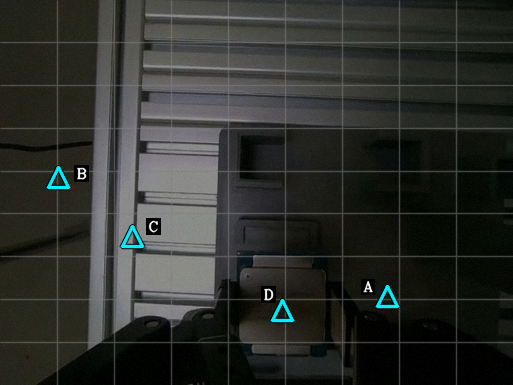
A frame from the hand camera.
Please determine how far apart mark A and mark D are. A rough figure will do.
125 mm
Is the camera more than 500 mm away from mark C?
No
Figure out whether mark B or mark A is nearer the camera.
Mark A
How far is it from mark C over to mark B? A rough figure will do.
1017 mm
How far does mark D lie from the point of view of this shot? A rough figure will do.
154 mm
